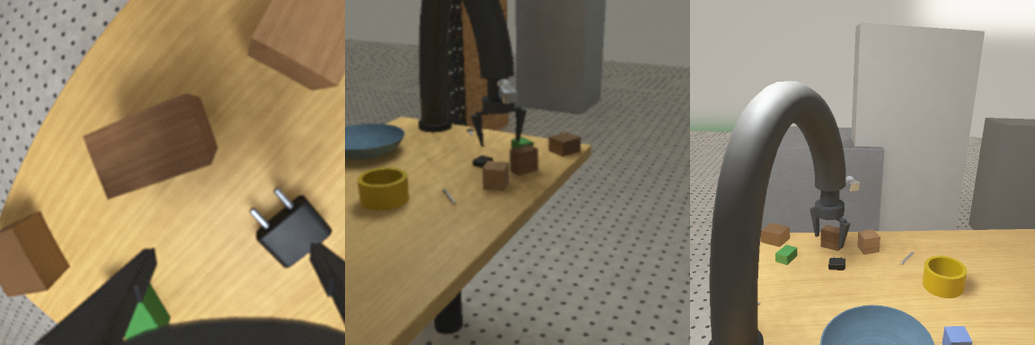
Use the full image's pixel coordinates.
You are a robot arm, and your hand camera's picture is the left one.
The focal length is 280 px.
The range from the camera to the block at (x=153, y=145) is 0.119 m.
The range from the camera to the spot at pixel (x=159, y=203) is 0.180 m.
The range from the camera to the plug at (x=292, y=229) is 0.149 m.
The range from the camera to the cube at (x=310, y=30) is 0.098 m.
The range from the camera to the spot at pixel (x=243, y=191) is 0.167 m.
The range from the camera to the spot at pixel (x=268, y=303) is 0.183 m.
